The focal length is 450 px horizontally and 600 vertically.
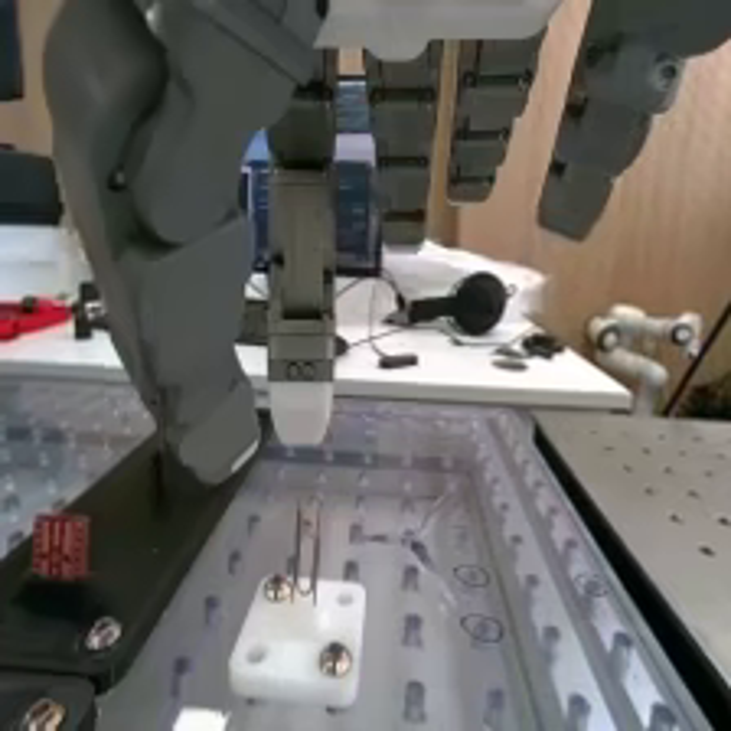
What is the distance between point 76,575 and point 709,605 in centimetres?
23.6

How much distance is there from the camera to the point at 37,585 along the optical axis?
0.516ft

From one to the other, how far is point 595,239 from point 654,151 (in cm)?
44.7

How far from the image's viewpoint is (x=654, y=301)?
8.121 feet

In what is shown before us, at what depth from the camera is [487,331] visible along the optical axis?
929mm

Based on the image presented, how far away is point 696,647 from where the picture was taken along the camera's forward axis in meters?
0.157

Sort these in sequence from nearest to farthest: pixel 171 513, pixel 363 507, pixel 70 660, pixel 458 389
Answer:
1. pixel 70 660
2. pixel 171 513
3. pixel 363 507
4. pixel 458 389

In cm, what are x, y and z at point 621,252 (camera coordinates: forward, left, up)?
(241.3, -136.6, 45.6)

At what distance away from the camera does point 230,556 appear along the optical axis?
0.189 m

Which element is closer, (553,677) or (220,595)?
(553,677)

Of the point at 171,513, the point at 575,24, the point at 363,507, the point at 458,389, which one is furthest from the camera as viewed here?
the point at 575,24

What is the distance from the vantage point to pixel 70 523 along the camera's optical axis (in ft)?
0.500

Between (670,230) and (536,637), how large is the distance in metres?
2.821

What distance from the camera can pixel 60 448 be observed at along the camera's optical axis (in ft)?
0.892

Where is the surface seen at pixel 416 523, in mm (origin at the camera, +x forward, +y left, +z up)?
(217, -22, -58)

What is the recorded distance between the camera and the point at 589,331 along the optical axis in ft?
8.061

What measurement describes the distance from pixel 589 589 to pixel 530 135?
241.4cm

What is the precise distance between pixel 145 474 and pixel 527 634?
0.617 ft

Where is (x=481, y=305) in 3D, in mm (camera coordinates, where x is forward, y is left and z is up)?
(907, -225, 90)

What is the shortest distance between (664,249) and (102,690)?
2.904 m

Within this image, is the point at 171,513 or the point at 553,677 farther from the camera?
the point at 171,513

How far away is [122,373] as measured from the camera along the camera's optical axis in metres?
0.660
